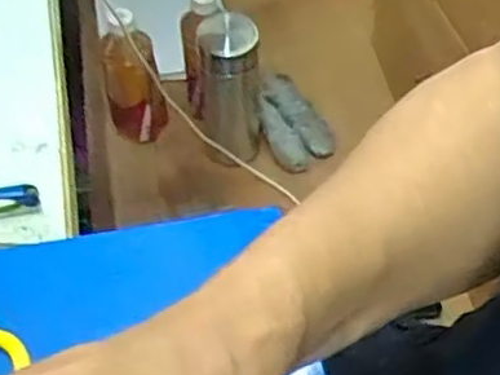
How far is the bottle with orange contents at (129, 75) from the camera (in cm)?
95.7
